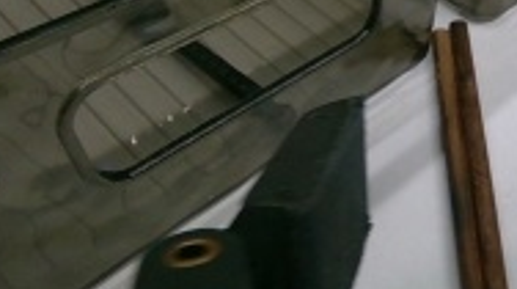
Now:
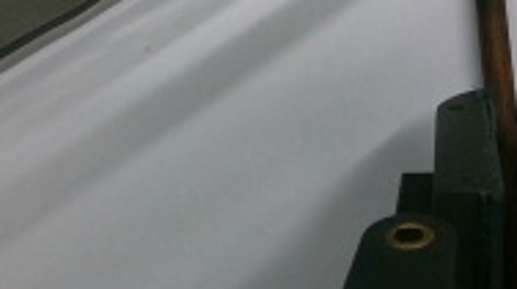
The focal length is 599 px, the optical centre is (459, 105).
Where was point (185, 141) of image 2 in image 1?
out of view
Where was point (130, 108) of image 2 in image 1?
out of view
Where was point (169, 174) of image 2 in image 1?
out of view
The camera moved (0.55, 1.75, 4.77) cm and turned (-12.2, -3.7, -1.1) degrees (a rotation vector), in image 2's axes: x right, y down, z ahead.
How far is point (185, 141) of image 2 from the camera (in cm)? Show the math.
In image 1: out of view, so can't triangulate
Depth ≈ 11.2 cm
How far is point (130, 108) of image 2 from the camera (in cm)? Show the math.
In image 1: out of view, so can't triangulate
Depth ≈ 11.4 cm
